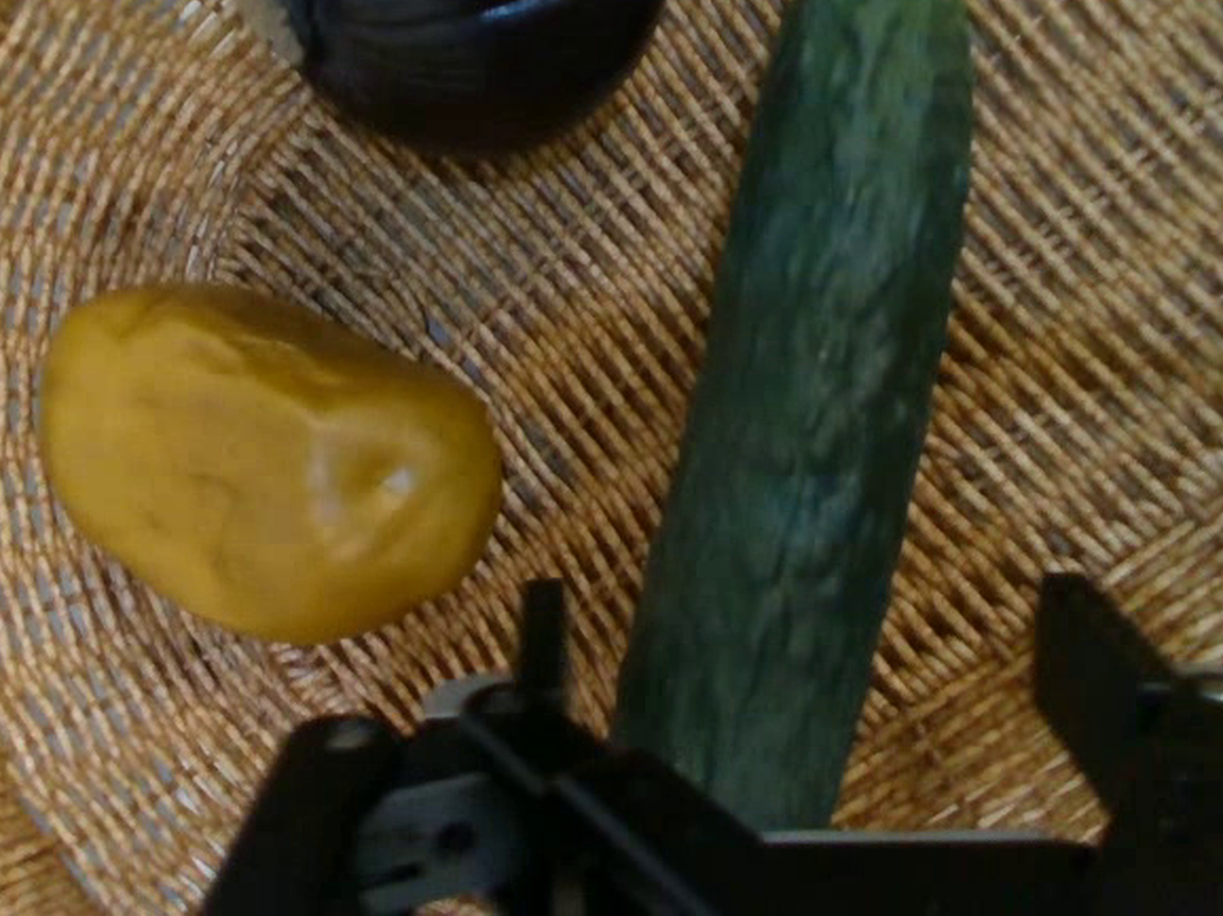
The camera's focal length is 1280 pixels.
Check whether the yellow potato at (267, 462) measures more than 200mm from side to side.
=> no
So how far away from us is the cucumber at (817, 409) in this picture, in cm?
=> The cucumber at (817, 409) sits about 19.6cm away.
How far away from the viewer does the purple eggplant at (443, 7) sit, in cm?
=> Close to 19.7cm.
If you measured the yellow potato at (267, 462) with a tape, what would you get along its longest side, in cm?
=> Around 8.9cm, longest side.
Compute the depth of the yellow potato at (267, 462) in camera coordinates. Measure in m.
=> I'd estimate 0.229m.
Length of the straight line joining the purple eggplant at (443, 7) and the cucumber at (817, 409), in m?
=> Straight line: 0.084m.
